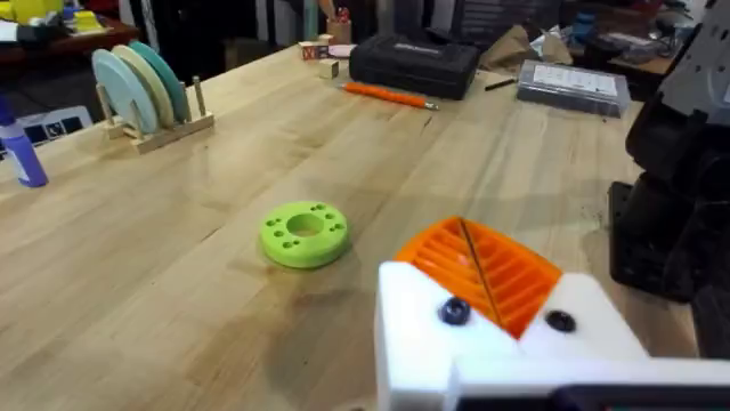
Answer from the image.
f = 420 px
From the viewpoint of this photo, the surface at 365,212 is 47.8 cm away.
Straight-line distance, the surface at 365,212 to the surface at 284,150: 17.9 cm.
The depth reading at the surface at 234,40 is 223.5 cm.
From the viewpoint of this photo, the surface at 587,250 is 45.2 cm away.
